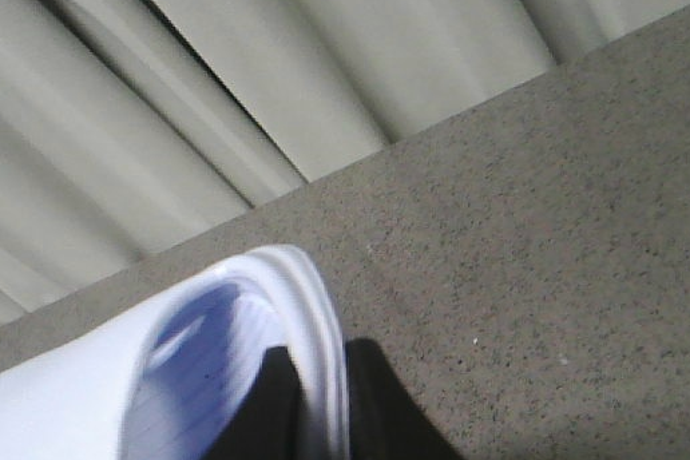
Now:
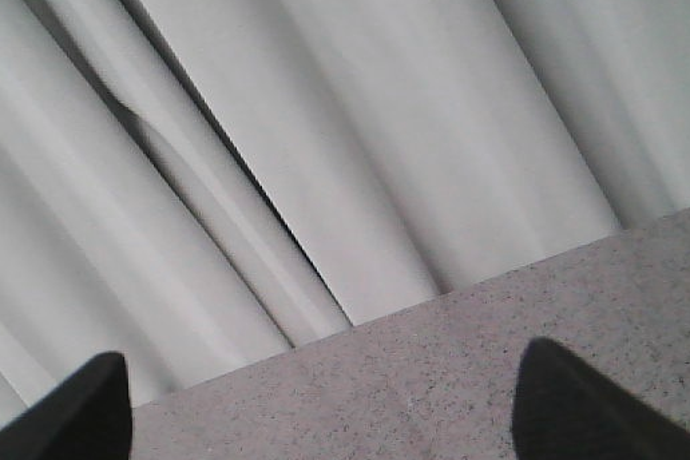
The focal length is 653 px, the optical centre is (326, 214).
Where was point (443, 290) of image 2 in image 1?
[391, 141]
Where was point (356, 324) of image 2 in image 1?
[311, 180]
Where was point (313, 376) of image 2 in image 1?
[276, 234]
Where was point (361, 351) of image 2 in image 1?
[319, 206]
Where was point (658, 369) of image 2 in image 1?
[591, 198]
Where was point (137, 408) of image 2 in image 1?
[108, 278]
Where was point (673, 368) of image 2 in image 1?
[604, 195]
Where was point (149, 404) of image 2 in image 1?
[119, 273]
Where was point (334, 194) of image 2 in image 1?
[278, 56]
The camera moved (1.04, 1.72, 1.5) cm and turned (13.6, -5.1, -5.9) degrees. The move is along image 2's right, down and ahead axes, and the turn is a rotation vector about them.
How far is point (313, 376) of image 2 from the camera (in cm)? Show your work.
Same point in image 1: (276, 234)
Lens distortion: small
With the camera's turn undone = (276, 234) rotated by (-13.6, 5.1, 5.9) degrees = (324, 390)
Shift in y = 390 - 376 = 14 px
Pixels from centre = 390 - 214 = 176 px
Depth = (focal length * move down - pixels from centre * move ahead) / shift = (653 * 1.72 - 176 * 1.5) / 14 = (1123.16 - 264) / 14 = 859.16 / 14 = 61.4 cm
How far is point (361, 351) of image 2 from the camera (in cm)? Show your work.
Same point in image 1: (319, 206)
Lens distortion: small
With the camera's turn undone = (319, 206) rotated by (-13.6, 5.1, 5.9) degrees = (371, 366)
Shift in y = 366 - 351 = 15 px
Pixels from centre = 366 - 214 = 152 px
Depth = (focal length * move down - pixels from centre * move ahead) / shift = (653 * 1.72 - 152 * 1.5) / 15 = (1123.16 - 228) / 15 = 895.16 / 15 = 59.7 cm
